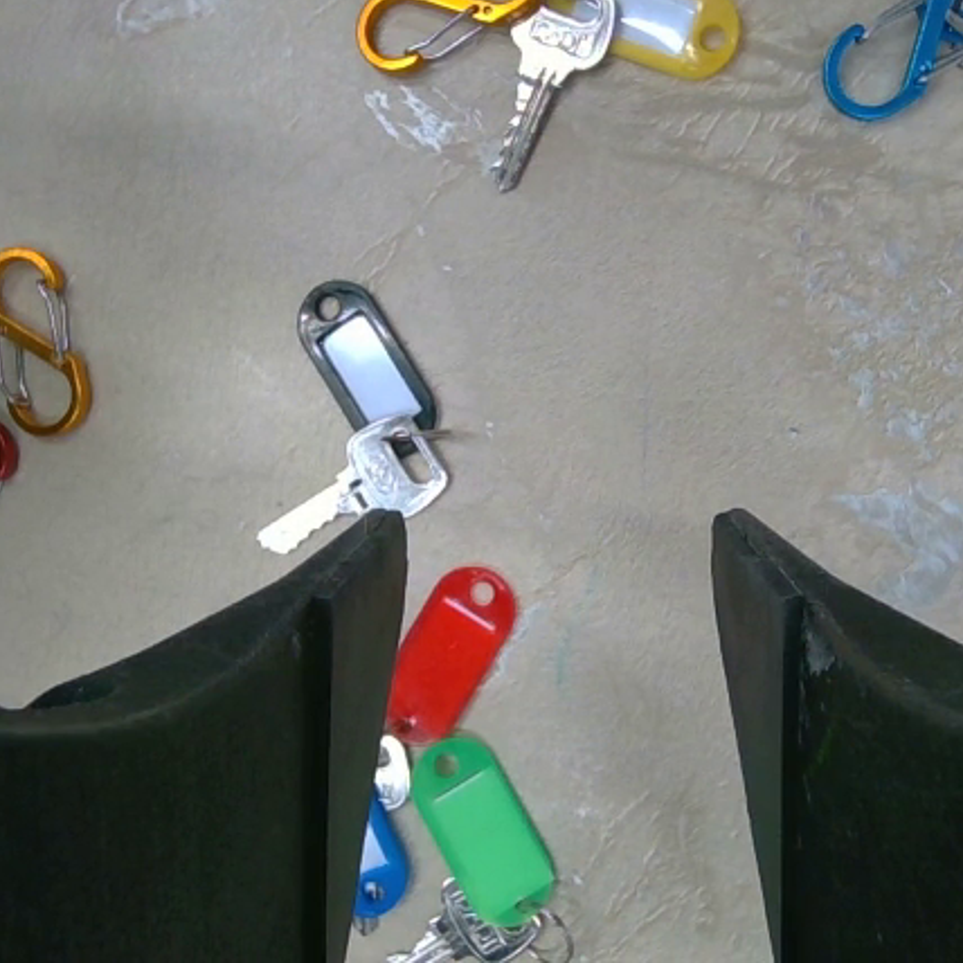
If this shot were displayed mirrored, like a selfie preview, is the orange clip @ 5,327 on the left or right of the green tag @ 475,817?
Right

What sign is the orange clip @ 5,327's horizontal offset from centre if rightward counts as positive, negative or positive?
Negative

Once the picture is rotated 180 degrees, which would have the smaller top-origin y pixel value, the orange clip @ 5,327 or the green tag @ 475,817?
The green tag

